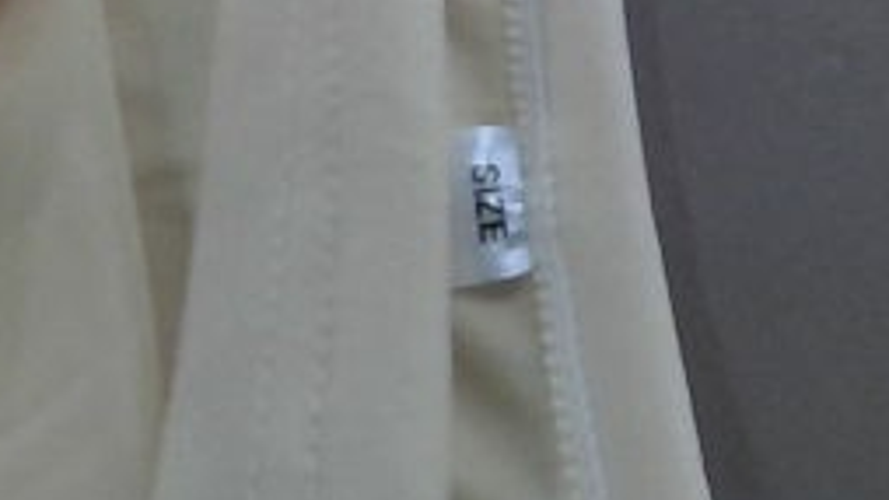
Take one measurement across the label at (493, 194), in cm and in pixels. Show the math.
Actual span ≈ 2.0 cm
Edges: (493, 127), (493, 288)
Span in the image = 288 − 127 = 161 px
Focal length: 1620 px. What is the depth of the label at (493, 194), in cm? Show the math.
Distance from the camera = focal length × actual span ÷ span in the image = 1620 × 2.0 ÷ 161 = 20.1 cm
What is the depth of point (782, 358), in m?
0.191
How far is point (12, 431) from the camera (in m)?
0.193
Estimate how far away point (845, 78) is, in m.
0.205
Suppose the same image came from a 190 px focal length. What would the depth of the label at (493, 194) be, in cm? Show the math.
Distance from the camera = focal length × actual span ÷ span in the image = 190 × 2.0 ÷ 161 = 2.4 cm
